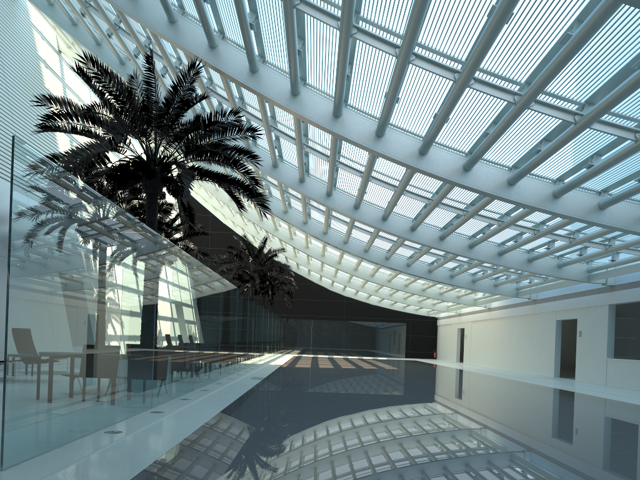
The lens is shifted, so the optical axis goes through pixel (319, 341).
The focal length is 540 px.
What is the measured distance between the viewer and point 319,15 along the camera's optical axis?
26.7ft

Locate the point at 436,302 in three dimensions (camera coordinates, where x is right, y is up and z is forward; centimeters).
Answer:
(734, 243, 3433)

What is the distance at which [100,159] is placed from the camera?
1009 cm

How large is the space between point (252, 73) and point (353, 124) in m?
2.30

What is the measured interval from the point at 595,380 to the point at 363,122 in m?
12.4

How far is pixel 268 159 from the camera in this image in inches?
675

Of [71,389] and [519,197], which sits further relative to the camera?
[519,197]

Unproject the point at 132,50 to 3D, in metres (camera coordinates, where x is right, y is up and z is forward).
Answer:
(-5.37, 8.35, 15.63)

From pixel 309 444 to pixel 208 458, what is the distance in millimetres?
1291

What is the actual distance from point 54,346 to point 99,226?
162cm

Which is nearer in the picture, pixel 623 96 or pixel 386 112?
pixel 623 96

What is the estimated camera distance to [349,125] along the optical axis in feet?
36.3

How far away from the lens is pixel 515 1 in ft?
19.9

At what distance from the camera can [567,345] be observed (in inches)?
1167

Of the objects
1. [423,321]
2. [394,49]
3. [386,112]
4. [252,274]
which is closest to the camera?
[394,49]

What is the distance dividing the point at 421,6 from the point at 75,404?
6.21 metres

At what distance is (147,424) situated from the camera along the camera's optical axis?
6.79 m

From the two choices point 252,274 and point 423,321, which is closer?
point 252,274

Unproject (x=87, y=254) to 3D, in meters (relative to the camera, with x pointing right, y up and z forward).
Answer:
(-2.45, 0.92, 5.73)

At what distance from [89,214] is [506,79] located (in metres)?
6.33

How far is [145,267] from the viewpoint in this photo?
25.3 ft

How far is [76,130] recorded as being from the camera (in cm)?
1121

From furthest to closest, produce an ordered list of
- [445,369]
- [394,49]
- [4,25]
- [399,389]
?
[445,369] → [4,25] → [399,389] → [394,49]
